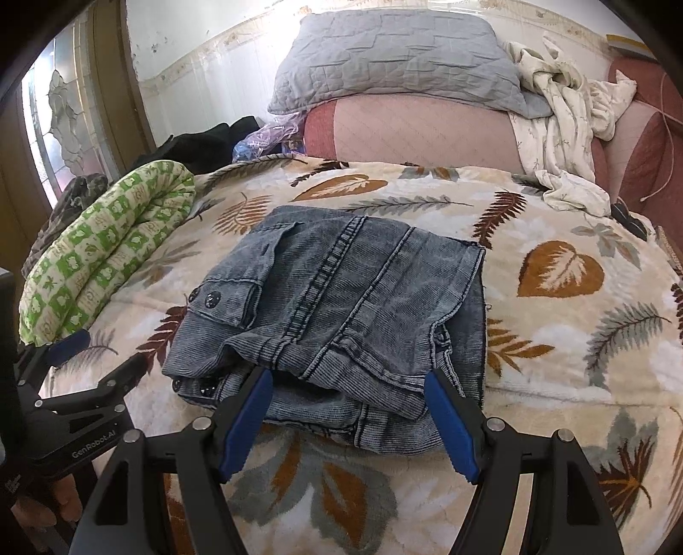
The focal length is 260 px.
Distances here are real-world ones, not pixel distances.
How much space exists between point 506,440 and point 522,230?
0.349 m

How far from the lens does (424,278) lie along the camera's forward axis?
0.197 meters

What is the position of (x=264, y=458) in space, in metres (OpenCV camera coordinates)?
(-0.057, 0.109, 0.152)

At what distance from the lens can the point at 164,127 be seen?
813 mm

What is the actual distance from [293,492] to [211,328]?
12.2 centimetres

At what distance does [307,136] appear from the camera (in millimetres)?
561

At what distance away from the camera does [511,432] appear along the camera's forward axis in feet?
0.214

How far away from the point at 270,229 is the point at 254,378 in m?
0.168

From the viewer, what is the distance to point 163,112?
2.481 feet

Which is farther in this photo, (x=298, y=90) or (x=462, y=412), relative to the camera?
(x=298, y=90)

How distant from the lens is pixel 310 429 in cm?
13.2

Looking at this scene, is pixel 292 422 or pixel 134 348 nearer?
pixel 292 422

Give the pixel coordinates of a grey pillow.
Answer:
(397,59)

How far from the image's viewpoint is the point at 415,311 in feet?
0.606

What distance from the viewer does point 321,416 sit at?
0.130 meters

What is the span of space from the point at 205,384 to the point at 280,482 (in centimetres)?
8.1

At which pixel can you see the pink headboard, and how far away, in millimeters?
(427, 132), 459 millimeters

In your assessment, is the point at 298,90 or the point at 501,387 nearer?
the point at 501,387

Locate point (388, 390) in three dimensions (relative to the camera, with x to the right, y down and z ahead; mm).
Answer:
(23, 48, 136)

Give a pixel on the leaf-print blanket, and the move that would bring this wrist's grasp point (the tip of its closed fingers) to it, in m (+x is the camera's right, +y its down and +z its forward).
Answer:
(554, 342), offset (0.192, 0.001, 0.056)
